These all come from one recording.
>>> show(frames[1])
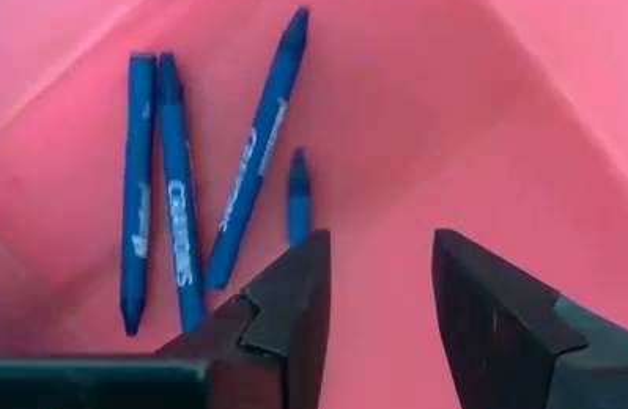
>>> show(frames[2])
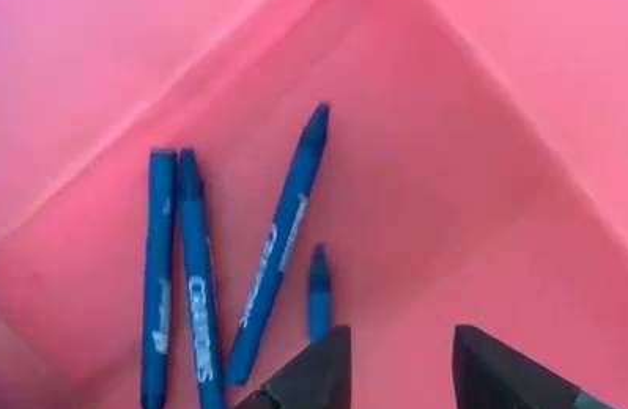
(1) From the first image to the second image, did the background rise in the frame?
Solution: no
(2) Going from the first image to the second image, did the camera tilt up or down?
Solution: up
